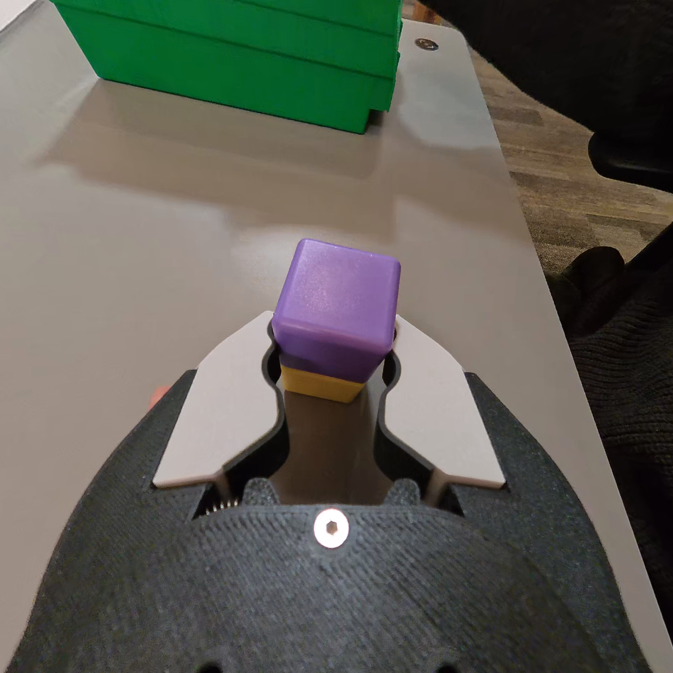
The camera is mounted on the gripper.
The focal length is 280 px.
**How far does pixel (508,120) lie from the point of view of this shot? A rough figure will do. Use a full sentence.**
Looking through the camera, pixel (508,120) is about 175 centimetres away.

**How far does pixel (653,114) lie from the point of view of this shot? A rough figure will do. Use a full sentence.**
Looking through the camera, pixel (653,114) is about 22 centimetres away.

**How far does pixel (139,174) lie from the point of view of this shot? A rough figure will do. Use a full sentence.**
Looking through the camera, pixel (139,174) is about 23 centimetres away.

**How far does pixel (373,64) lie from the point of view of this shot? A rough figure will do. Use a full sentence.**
Looking through the camera, pixel (373,64) is about 23 centimetres away.

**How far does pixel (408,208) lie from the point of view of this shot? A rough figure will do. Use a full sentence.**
Looking through the camera, pixel (408,208) is about 25 centimetres away.

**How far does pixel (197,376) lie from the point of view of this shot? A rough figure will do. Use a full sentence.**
Looking through the camera, pixel (197,376) is about 9 centimetres away.

